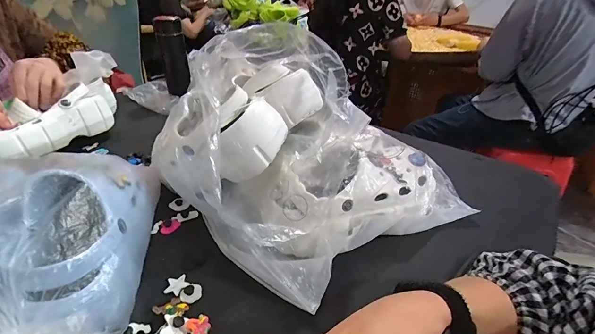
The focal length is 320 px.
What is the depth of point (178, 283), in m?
0.372
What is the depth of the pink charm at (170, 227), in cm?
45.2
